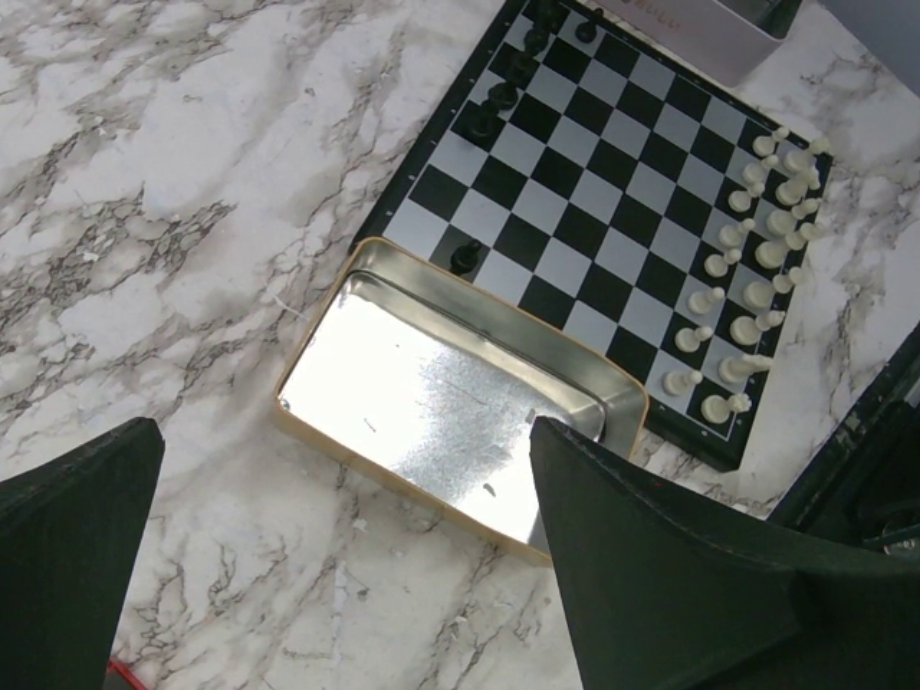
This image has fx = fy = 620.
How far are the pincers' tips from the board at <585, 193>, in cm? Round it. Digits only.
34
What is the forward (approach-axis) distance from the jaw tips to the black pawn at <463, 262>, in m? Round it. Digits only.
0.22
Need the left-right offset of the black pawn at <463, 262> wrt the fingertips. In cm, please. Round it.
right by 7
